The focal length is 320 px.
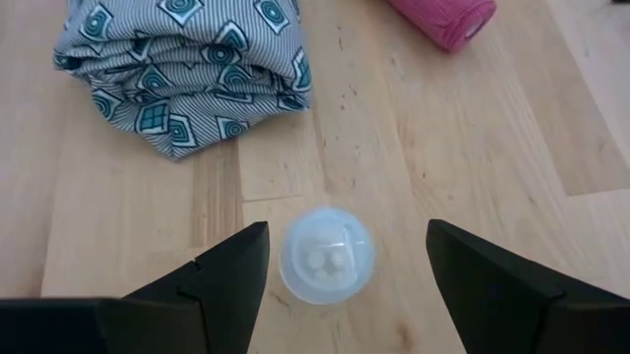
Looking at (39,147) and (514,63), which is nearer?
(39,147)

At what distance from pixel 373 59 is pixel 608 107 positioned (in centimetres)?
15.8

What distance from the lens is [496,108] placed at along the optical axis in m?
0.20

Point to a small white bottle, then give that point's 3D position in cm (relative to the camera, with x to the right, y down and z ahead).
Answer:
[327, 255], at (0.4, 2.5, 10.5)

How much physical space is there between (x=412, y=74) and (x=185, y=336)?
0.647ft

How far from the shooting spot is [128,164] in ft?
0.55

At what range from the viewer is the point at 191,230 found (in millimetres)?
160

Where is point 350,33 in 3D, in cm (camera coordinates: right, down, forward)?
(2.3, -9.8, 21.2)

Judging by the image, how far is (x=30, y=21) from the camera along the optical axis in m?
0.19

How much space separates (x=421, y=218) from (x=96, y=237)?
6.52 inches

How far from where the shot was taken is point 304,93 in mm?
160

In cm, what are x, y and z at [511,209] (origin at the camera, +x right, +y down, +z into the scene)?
(11.0, 1.7, 17.8)

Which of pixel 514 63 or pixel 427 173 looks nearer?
pixel 427 173

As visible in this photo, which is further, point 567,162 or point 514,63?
point 514,63

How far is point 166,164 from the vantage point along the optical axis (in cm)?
17.1

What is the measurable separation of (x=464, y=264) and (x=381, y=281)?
0.08 metres

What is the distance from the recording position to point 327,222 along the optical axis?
4.24 inches

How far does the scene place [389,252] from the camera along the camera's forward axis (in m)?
0.17
